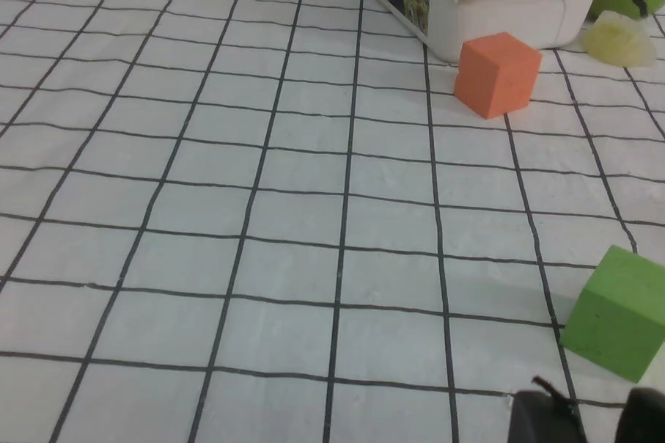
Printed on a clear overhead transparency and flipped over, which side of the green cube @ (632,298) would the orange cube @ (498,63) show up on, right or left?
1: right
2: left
1: right
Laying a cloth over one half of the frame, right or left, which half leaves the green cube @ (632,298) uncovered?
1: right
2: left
2: left
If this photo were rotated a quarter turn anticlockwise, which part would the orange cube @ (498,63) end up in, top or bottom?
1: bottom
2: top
2: top
